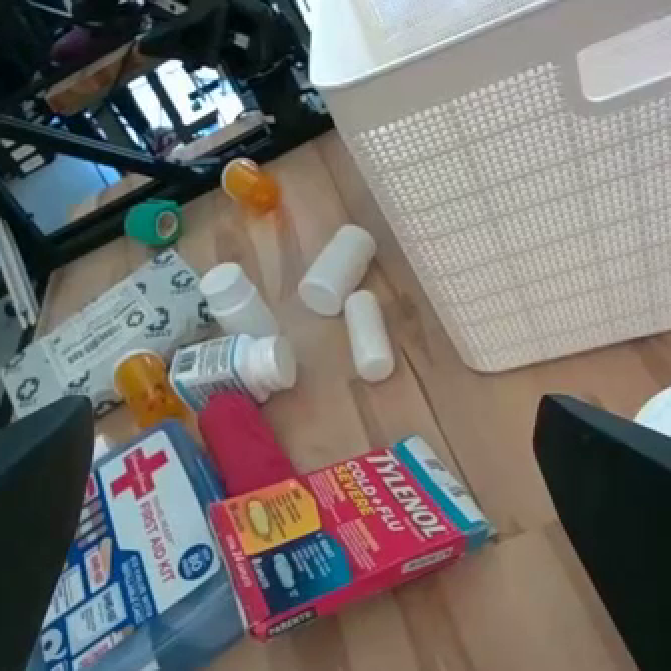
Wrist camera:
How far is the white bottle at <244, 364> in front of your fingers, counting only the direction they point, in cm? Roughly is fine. roughly 32 cm
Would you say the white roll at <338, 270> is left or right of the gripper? right
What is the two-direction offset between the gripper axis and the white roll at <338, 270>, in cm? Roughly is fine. 4 cm to the right and 8 cm down
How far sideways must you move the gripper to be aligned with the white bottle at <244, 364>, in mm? 30 mm to the left
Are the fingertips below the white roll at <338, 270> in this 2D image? yes
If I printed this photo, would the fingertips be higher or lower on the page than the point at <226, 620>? higher
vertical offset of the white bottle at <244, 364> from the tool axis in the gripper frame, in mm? 131 mm down
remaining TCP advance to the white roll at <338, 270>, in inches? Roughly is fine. roughly 15 in
